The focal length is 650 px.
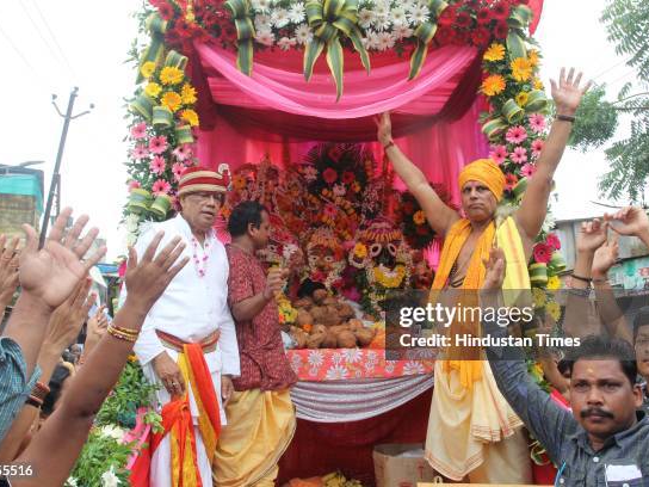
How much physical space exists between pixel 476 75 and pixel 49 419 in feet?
13.2

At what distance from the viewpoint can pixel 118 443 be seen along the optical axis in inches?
130

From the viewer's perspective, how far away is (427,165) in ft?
18.2

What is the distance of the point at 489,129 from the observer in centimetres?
433

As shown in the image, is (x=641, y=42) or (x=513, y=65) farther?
(x=641, y=42)

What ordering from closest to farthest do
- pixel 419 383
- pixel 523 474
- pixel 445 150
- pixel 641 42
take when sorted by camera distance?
1. pixel 523 474
2. pixel 419 383
3. pixel 445 150
4. pixel 641 42

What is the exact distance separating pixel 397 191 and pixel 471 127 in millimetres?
1022

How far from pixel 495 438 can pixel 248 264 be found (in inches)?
70.5

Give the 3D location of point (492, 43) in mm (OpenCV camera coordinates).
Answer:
(1120, -1335, 4344)

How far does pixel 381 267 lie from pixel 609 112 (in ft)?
22.1

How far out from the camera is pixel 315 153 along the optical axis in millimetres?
5878

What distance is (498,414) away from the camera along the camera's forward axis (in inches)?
140

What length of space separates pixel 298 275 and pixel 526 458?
8.15ft

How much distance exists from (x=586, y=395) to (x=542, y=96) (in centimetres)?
270

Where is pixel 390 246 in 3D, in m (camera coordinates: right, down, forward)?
(0.57, 0.03, 5.57)

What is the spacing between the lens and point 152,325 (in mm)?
3554

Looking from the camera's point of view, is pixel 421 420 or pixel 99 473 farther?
pixel 421 420

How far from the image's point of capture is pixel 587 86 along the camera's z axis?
3.69m

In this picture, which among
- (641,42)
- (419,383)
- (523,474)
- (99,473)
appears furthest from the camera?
(641,42)

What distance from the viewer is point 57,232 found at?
1766 mm

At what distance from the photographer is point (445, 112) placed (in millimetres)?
5383

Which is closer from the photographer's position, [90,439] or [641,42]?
[90,439]

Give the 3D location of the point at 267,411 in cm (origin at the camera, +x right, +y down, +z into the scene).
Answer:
(-35, 104, 401)
